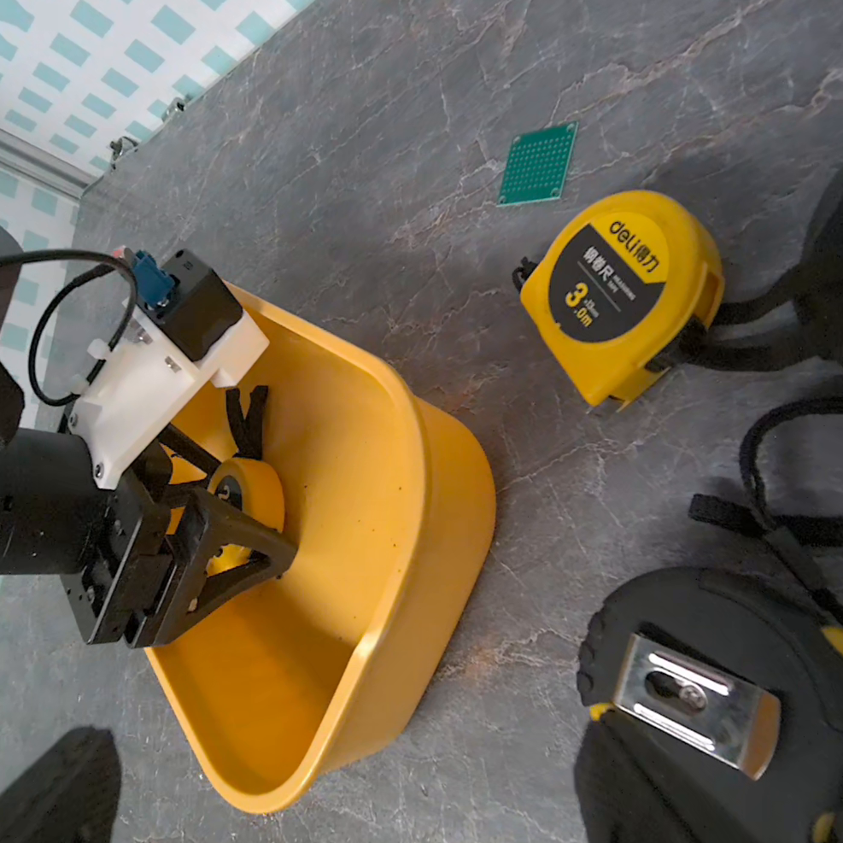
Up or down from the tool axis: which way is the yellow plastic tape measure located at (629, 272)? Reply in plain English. You'd move up.
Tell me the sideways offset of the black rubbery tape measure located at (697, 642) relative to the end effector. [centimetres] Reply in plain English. Maybe 8.7 centimetres right.
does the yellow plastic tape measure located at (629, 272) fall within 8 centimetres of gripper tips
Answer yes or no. No
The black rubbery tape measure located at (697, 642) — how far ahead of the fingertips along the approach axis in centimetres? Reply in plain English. Still 4.6 centimetres.
